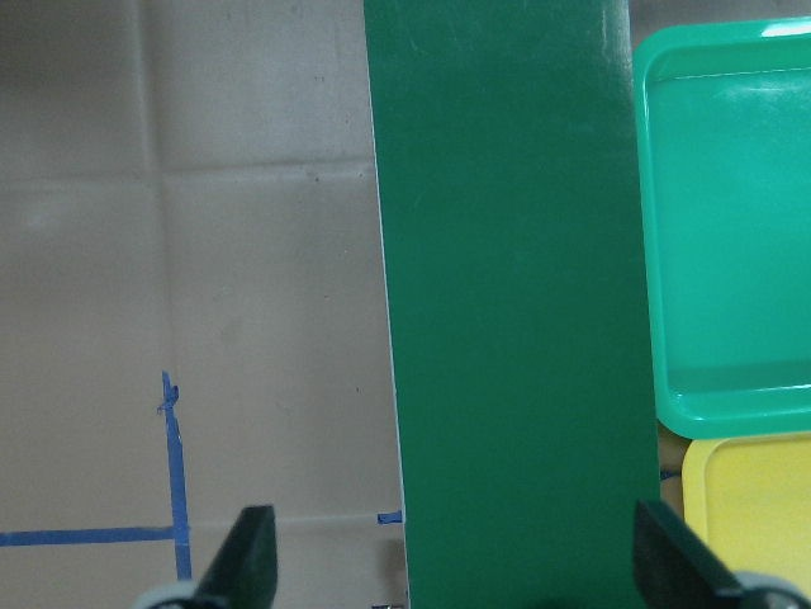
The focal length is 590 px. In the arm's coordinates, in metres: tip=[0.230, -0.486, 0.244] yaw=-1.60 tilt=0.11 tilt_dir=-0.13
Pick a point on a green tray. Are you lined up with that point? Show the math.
Green tray: at (722, 88)
Going straight down, the gripper lands at: (427, 412)
Error right in the image ≈ 0.207 m
Error up in the image ≈ 0.206 m
Image right, in the arm's axes = (cos(yaw), sin(yaw)) = (cos(-1.60), sin(-1.60)) = (-0.029, -1.000)
Image up, in the arm's axes = (-sin(yaw), cos(yaw)) = (1.000, -0.029)
Move = error right · image right + error up · image up = 0.207 · (-0.029, -1.000) + 0.206 · (1.000, -0.029) = (0.200, -0.213) m
Goal = tip + move = (0.230, -0.486) + (0.200, -0.213) = (0.430, -0.699) m
Distance to move = √(0.200² + (-0.213)²) = 0.292 m
Lined up (within 0.02 m)? 0.292 ≥ 0.02, so no
